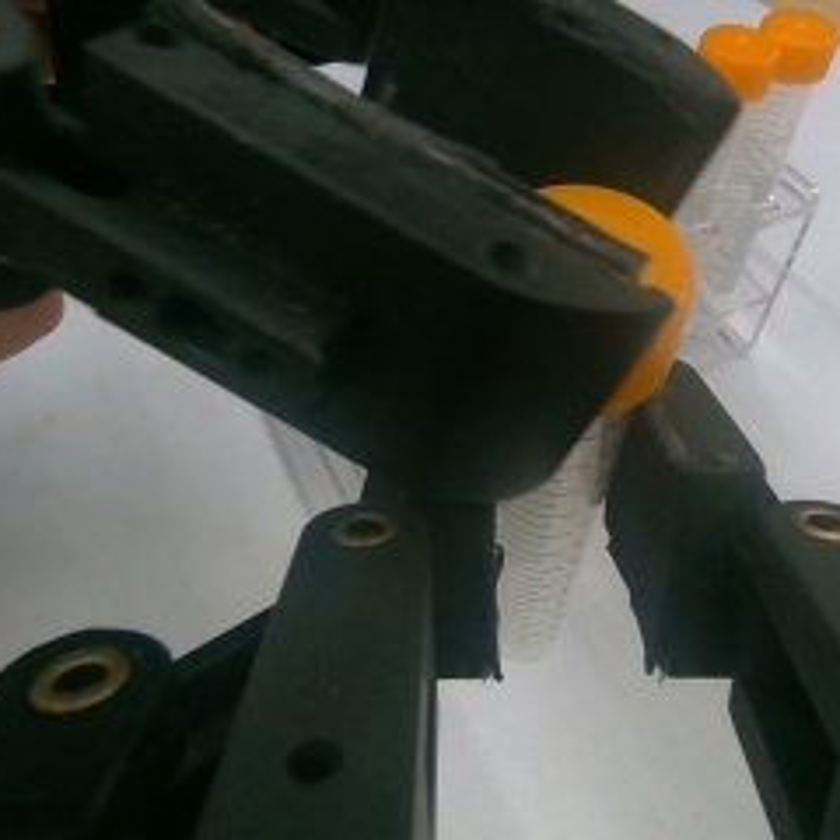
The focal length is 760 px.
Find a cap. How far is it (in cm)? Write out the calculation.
Pixel: (736, 47)
Edge pixels: (702, 39), (770, 73)
Apparent span = √((770 − 702)² + (73 − 39)²) = 76 px
Real span ≈ 1.9 cm
Depth = focal length × real span ÷ apparent span = 760 × 1.9 ÷ 76 = 19.0 cm
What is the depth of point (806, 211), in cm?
23.6
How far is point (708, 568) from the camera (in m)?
0.09
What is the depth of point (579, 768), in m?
0.20
